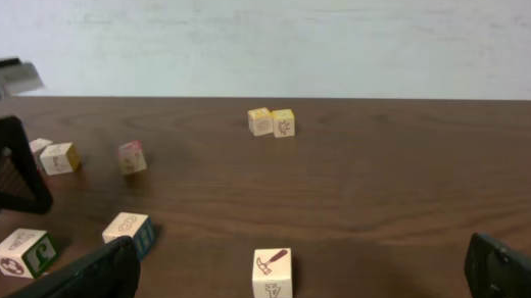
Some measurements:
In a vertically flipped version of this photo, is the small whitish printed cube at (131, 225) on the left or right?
Left.
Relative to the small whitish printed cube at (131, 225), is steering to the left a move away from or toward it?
Toward.
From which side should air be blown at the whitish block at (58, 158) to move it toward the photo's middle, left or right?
Left.
